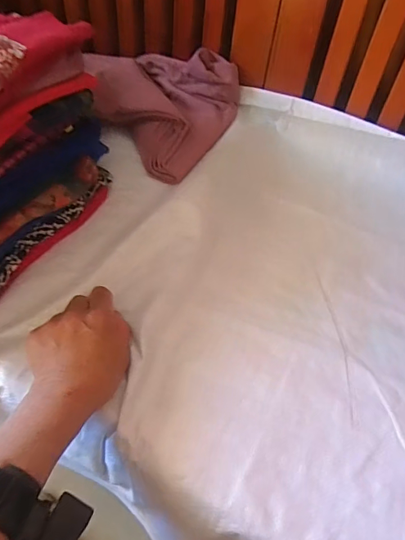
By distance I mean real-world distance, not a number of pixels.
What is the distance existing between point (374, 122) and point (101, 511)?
713mm

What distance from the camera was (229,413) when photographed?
1.310 ft

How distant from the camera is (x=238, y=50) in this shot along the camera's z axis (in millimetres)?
577

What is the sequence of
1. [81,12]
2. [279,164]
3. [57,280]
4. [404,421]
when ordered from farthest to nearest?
[81,12]
[279,164]
[57,280]
[404,421]

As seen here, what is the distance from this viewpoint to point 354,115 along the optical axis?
1.853 ft

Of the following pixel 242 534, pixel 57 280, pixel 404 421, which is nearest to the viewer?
pixel 242 534

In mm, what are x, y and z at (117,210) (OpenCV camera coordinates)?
(-102, -71, 515)

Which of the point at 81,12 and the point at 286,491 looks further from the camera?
the point at 81,12

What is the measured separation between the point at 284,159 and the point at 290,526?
0.422 metres

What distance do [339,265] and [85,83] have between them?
0.345 m

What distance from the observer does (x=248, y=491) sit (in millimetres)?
365

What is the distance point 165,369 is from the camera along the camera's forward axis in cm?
41.9

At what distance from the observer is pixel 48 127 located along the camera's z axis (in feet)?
1.389

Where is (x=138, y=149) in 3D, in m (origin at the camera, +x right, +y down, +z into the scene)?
(-0.084, -0.157, 0.560)

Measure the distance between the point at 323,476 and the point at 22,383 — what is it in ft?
0.945

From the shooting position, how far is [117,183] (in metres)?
0.536

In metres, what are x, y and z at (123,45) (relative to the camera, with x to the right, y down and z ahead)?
(-0.118, -0.334, 0.637)

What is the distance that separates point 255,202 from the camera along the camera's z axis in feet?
1.736

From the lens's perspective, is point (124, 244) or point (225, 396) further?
point (124, 244)

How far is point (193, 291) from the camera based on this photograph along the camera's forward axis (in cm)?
46.5

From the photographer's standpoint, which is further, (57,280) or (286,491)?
(57,280)

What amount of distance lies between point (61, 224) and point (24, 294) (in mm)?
89

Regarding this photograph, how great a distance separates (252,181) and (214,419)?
0.294 metres
